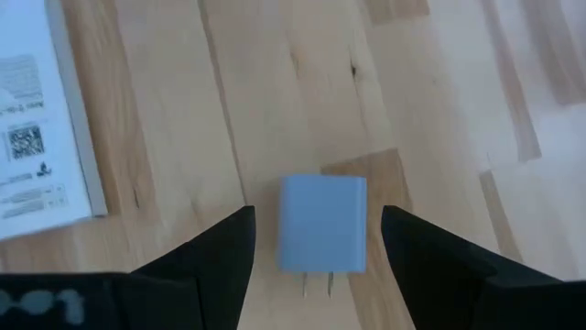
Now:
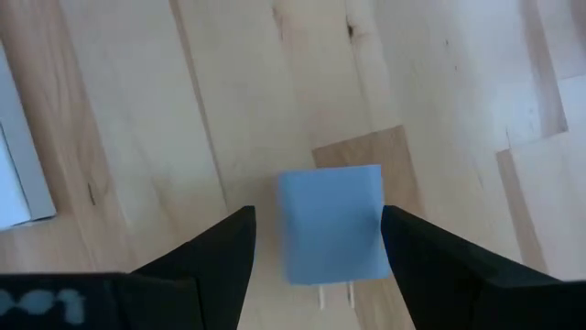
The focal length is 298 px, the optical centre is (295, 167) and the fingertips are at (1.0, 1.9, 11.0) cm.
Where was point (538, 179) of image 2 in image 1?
[517, 197]
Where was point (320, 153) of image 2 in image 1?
[327, 169]
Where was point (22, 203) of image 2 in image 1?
[86, 201]
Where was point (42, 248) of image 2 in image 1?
[93, 243]
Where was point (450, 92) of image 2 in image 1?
[438, 122]
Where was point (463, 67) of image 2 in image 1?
[449, 102]
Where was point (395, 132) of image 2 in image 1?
[390, 153]
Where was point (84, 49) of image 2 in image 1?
[139, 82]
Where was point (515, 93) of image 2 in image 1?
[493, 126]
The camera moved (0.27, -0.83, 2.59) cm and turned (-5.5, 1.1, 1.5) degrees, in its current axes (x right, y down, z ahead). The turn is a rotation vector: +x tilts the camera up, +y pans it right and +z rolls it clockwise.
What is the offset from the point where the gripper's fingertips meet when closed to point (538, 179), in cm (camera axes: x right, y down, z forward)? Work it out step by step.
Match in image 1: (517, 197)
Lens distortion: small
Without the rotation = (517, 197) rotated by (5.5, -1.1, -1.5) degrees = (508, 162)
Disparity in x = 508 - 538 = -30 px
Pixels from centre = 508 - 295 = 213 px
Depth = (focal length * move right - pixels from centre * move ahead) / disparity = (298 * 0.27 - 213 * 2.59) / (-30) = (80.46 - 551.67) / (-30) = -471.21 / (-30) = 15.7 cm
Right of the camera ≈ 13.1 cm
Down from the camera ≈ 0.6 cm
From the fingertips = (right, down, depth) - fingertips = (13.1, 0.6, 15.7) - (1.0, 1.9, 11.0) = (12.1, -1.3, 4.7) cm
Is that point where the fingertips would close? no
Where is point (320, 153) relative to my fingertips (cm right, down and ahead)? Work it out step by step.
Match in image 1: (327, 169)
Lens distortion: small
Without the rotation = (327, 169) rotated by (5.5, -1.1, -1.5) degrees = (321, 140)
Disparity in y = 140 - 153 = -13 px
Pixels from centre = 140 - 167 = -27 px
Depth = (focal length * move down - pixels from centre * move ahead) / disparity = (298 * (-0.83) - (-27) * 2.59) / (-13) = (-247.34 - (-69.93)) / (-13) = -177.41 / (-13) = 13.6 cm
Right of the camera = (x - centre x) * depth / focal length = (320 - 295) * 13.6 / 298 = 1.1 cm
Down from the camera = (y - centre y) * depth / focal length = (153 - 167) * 13.6 / 298 = -0.6 cm
From the fingertips = (right, down, depth) - fingertips = (1.1, -0.6, 13.6) - (1.0, 1.9, 11.0) = (0.1, -2.5, 2.6) cm
Is that point where the fingertips would close? no
